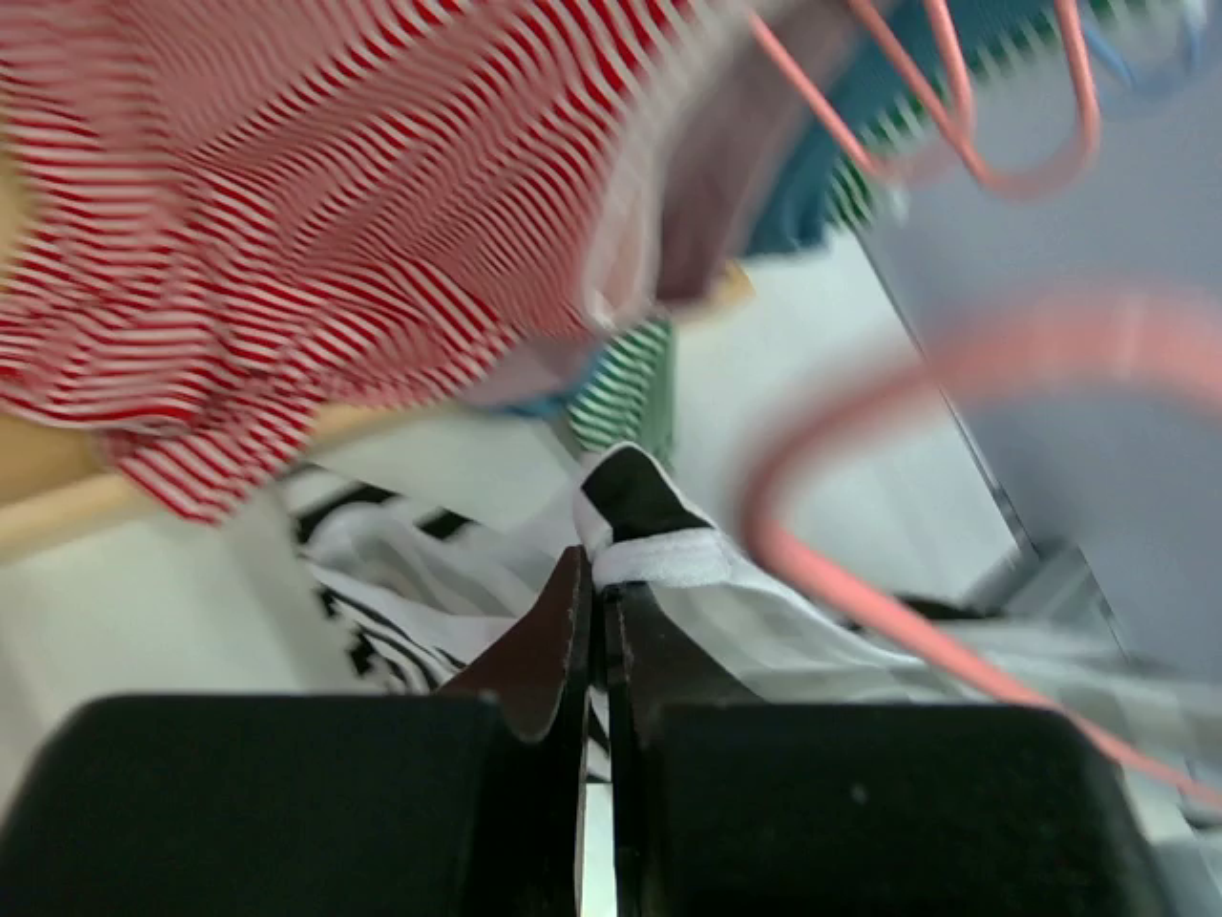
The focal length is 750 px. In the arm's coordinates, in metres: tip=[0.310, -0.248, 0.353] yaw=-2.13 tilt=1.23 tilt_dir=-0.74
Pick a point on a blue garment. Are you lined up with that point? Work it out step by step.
Blue garment: pixel (791, 220)
Spot straight below the gripper: (604, 562)
Error right in the image ≈ 0.149 m
Error up in the image ≈ 0.199 m
Image right, in the arm's axes = (cos(yaw), sin(yaw)) = (cos(-2.13), sin(-2.13)) = (-0.531, -0.848)
Image up, in the arm's axes = (-sin(yaw), cos(yaw)) = (0.848, -0.531)
Move = error right × image right + error up × image up = 0.149 × (-0.531, -0.848) + 0.199 × (0.848, -0.531) = (0.090, -0.232) m
Target = tip + move = (0.310, -0.248) + (0.090, -0.232) = (0.400, -0.480) m
Distance to move = √(0.090² + (-0.232)²) = 0.249 m
Lined up (within 0.02 m)? 0.249 ≥ 0.02, so no
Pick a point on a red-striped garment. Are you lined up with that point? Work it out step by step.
Red-striped garment: pixel (312, 201)
Spot straight below the gripper: (604, 562)
Error right in the image ≈ -0.062 m
Error up in the image ≈ 0.218 m
Image right, in the arm's axes = (cos(yaw), sin(yaw)) = (cos(-2.13), sin(-2.13)) = (-0.531, -0.848)
Image up, in the arm's axes = (-sin(yaw), cos(yaw)) = (0.848, -0.531)
Move = error right × image right + error up × image up = -0.062 × (-0.531, -0.848) + 0.218 × (0.848, -0.531) = (0.218, -0.063) m
Target = tip + move = (0.310, -0.248) + (0.218, -0.063) = (0.528, -0.311) m
Distance to move = √(0.218² + (-0.063)²) = 0.227 m
Lined up (within 0.02 m)? 0.227 ≥ 0.02, so no
